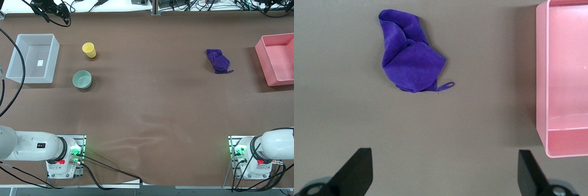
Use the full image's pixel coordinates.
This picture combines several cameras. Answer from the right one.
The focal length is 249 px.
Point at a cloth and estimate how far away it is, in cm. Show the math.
Pixel: (410, 61)
Endpoints: (397, 10), (423, 92)
Apparent size = √((423 - 397)² + (92 - 10)²) = 86 px
Real size ≈ 18.6 cm
Depth = focal length × real size / apparent size = 249 × 18.6 / 86 = 53.9 cm
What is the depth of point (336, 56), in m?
0.564
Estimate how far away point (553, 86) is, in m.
0.580
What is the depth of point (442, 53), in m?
0.566
